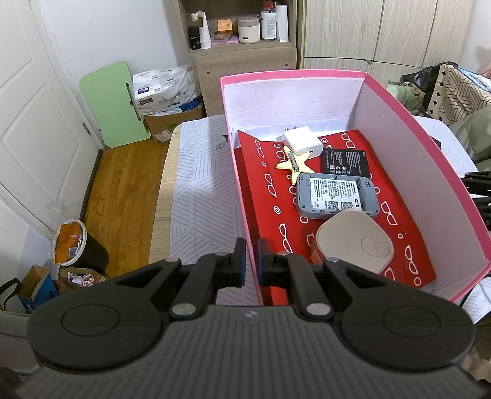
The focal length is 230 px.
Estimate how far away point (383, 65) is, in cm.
89.3
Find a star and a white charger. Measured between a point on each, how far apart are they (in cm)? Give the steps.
Star: at (295, 164), depth ~ 27.4 cm
White charger: at (302, 140), depth ~ 29.6 cm
Difference across the image ~ 3.7 cm
Depth difference = 29.6 - 27.4 = 2.2 cm
Straight-line distance = sqrt(difference across the image**2 + depth difference**2) = sqrt(3.7**2 + 2.2**2) = 4.3 cm
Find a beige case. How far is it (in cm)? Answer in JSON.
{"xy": [352, 237], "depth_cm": 20.1}
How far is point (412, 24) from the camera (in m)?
0.68
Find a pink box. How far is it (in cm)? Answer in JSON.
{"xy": [322, 100], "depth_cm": 29.4}
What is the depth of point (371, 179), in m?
0.27
